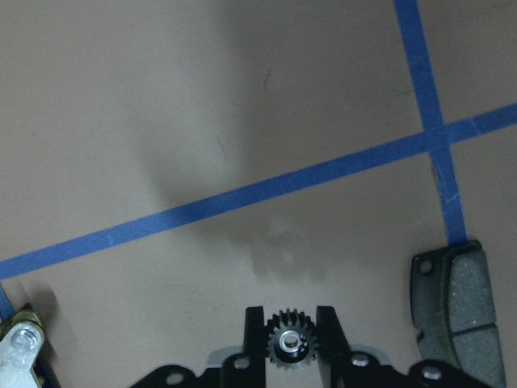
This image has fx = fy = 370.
Scanning the photo from the right edge inward, does the small black bearing gear at (289, 346) show up earlier than the shoe at (21, 349)? yes
Drag the shoe at (21, 349) horizontally toward the nearest side edge of the frame. Which of its sides is at the back, right or left? right
